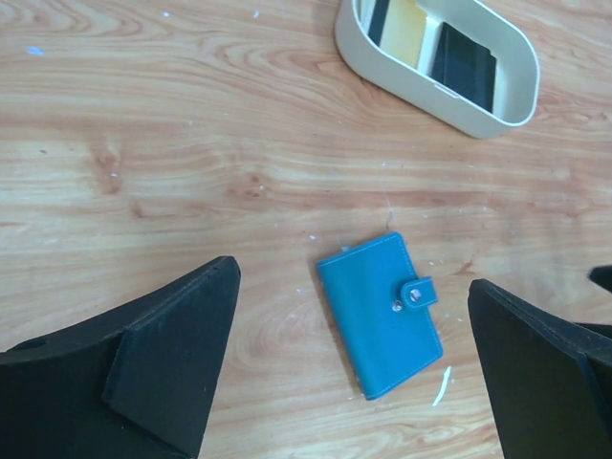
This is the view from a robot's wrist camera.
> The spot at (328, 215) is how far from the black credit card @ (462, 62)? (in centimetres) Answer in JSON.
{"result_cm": 20.2}
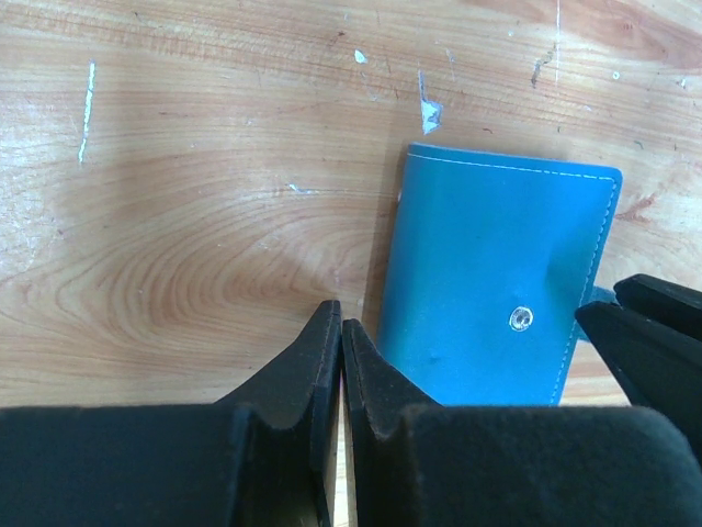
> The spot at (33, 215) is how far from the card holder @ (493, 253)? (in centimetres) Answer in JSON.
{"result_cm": 12.6}
